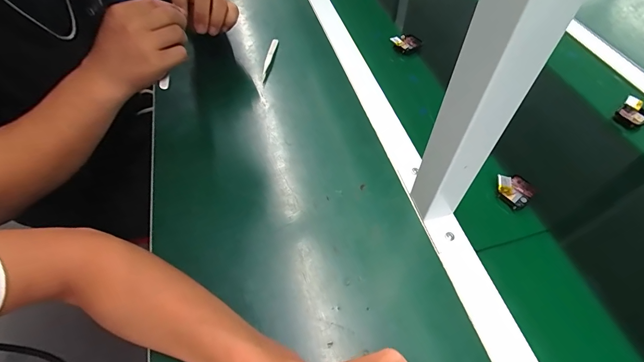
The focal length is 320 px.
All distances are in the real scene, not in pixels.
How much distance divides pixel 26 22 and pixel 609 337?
727mm

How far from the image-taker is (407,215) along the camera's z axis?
368 millimetres

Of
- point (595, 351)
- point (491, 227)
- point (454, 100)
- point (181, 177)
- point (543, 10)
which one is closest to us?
point (543, 10)

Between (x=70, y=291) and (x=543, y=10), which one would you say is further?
(x=70, y=291)

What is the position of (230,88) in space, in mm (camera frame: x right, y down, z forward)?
(-141, -145, 517)

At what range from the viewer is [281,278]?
1.128 feet

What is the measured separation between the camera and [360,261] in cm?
34.6

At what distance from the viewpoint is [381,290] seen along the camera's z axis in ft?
1.078

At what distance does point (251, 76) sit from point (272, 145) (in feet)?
0.503

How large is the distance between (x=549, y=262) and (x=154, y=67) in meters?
0.499

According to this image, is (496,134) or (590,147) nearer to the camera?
(496,134)

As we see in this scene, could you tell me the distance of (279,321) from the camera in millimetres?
318

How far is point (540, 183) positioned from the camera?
2.048 feet

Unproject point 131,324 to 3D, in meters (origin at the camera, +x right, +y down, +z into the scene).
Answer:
(-0.165, 0.125, 0.294)

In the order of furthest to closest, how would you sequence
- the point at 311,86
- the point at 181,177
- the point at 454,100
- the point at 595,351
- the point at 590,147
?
1. the point at 590,147
2. the point at 311,86
3. the point at 181,177
4. the point at 595,351
5. the point at 454,100

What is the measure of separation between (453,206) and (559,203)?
0.413 metres

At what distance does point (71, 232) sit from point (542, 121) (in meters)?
0.748

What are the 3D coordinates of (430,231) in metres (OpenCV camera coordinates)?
(0.124, 0.057, 0.361)

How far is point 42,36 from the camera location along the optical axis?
433 mm

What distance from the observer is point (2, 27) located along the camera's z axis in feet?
1.304

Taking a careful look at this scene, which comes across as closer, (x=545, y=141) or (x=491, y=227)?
(x=491, y=227)

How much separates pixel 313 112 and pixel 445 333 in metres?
0.331

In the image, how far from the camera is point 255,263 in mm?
356
